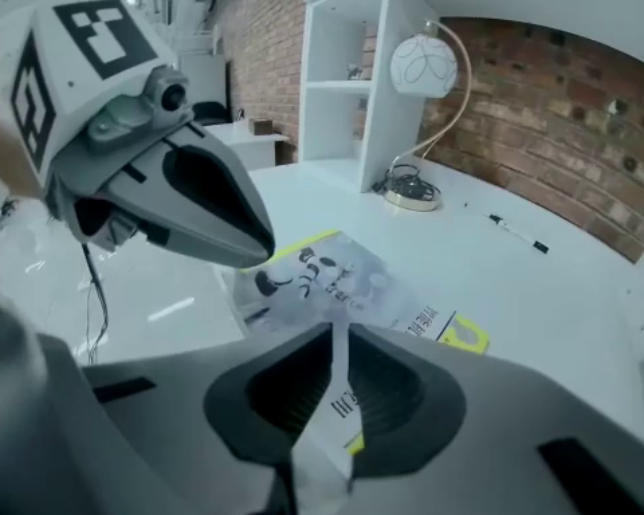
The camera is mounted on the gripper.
distance camera to pixel (298, 217): 379 mm
distance camera to pixel (314, 162): 612 mm
distance camera to pixel (415, 255): 306 mm
